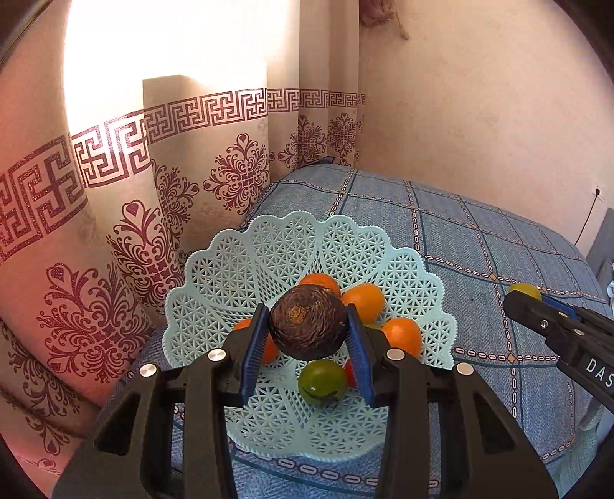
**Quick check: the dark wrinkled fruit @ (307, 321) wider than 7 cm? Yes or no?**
No.

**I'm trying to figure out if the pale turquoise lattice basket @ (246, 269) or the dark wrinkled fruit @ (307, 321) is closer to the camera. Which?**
The dark wrinkled fruit.

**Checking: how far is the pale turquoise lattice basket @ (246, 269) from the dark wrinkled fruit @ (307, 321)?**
130 mm.

